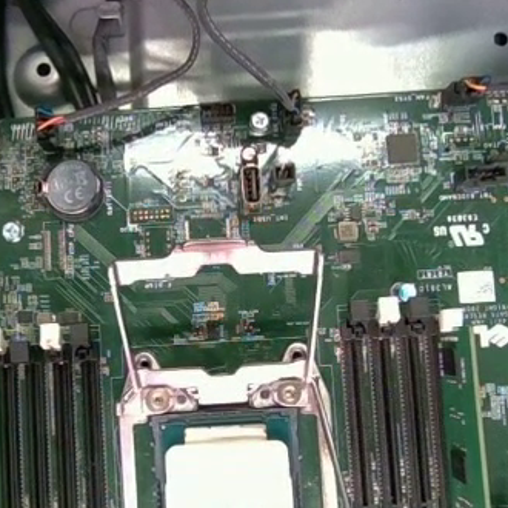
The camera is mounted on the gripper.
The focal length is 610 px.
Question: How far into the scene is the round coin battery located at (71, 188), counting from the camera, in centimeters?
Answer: It's roughly 22.2 cm from the lens.

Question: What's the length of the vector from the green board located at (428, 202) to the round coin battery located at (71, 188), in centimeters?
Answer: roughly 13.1 cm

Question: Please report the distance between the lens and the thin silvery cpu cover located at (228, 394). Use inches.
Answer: The depth is 8.4 in.

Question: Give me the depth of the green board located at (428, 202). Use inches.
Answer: Looks like 8.8 in.

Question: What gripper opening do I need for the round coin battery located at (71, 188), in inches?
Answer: Around 0.9 in across.

